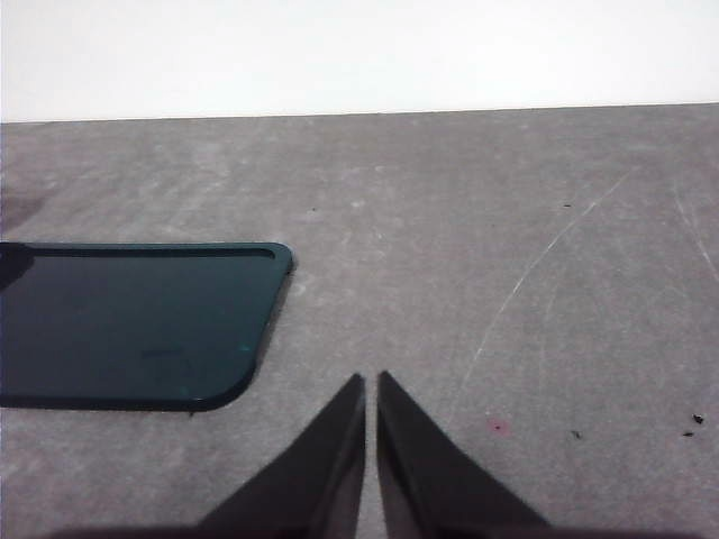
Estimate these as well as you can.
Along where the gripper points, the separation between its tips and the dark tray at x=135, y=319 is 193 millimeters.
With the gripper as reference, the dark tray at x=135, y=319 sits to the left.
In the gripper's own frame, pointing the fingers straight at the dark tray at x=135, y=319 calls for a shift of 152 millimeters to the left and 79 millimeters down.
